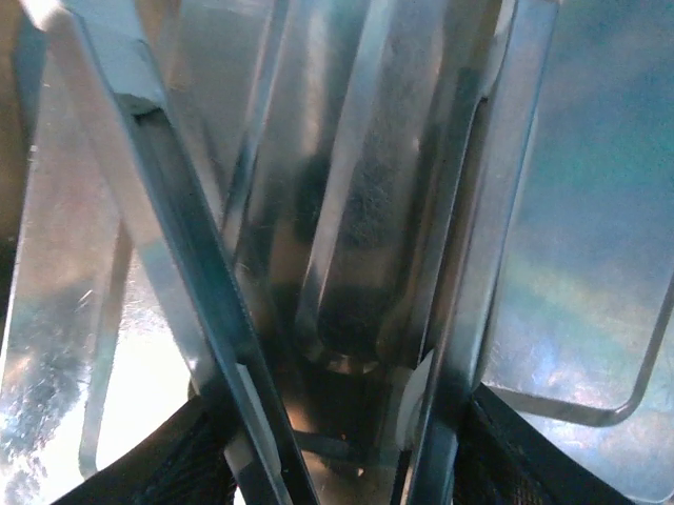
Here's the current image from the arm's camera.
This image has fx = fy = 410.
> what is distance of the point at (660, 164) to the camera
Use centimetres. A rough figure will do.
I'd estimate 10 cm.
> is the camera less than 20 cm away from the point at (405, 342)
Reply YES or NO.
YES
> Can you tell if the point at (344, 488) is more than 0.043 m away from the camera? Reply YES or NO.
YES
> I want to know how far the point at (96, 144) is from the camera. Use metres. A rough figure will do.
0.07 m, roughly.
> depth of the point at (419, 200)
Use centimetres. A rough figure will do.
It's 10 cm away.
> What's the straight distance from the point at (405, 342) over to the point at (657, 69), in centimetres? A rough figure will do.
I get 9 cm.
